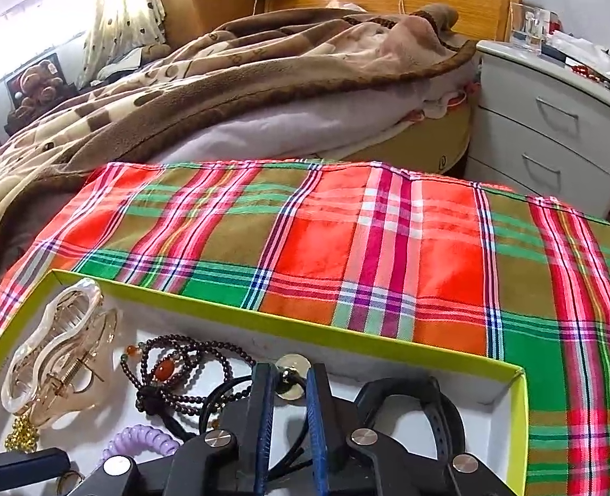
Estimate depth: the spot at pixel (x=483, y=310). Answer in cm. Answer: Roughly 16.1 cm from the viewpoint.
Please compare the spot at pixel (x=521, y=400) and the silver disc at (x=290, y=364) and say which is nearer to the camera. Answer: The spot at pixel (x=521, y=400) is in front.
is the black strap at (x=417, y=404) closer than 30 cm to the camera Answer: yes
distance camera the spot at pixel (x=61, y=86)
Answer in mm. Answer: Somewhere near 1470 mm.
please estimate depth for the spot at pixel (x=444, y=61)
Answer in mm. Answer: Around 571 mm.
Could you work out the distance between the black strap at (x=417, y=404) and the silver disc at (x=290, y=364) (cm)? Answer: Approximately 6.0 cm.
